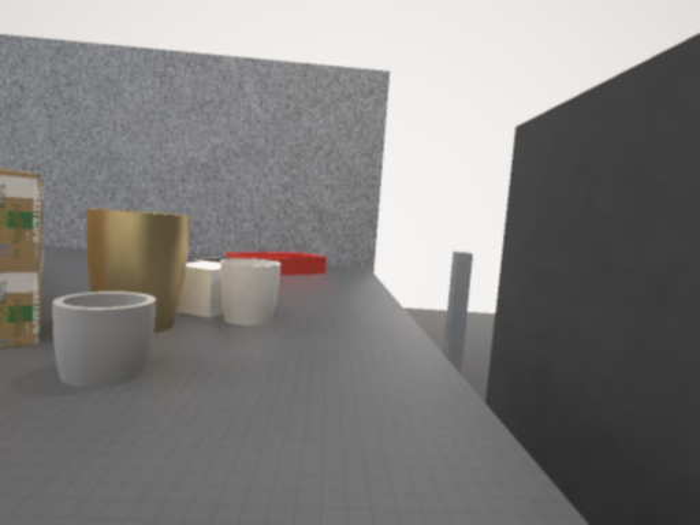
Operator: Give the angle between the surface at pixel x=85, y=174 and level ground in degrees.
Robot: Around 90°
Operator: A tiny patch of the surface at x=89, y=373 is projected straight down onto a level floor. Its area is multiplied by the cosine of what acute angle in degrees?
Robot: Around 80°
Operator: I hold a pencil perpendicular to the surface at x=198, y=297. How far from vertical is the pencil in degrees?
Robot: Around 90°
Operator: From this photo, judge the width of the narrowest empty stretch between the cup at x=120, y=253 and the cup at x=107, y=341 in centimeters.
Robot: Around 4.8 cm
